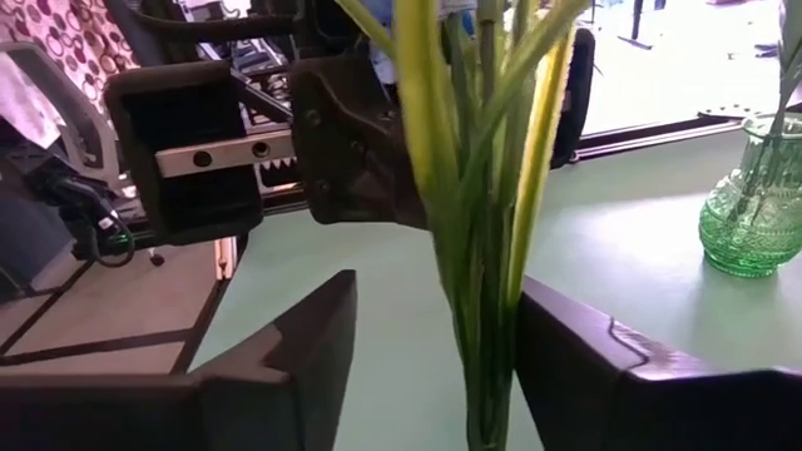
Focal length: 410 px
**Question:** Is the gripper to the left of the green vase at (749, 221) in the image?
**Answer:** yes

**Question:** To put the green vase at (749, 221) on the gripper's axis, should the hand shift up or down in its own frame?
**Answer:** down

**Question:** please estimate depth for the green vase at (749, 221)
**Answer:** 33.0 cm

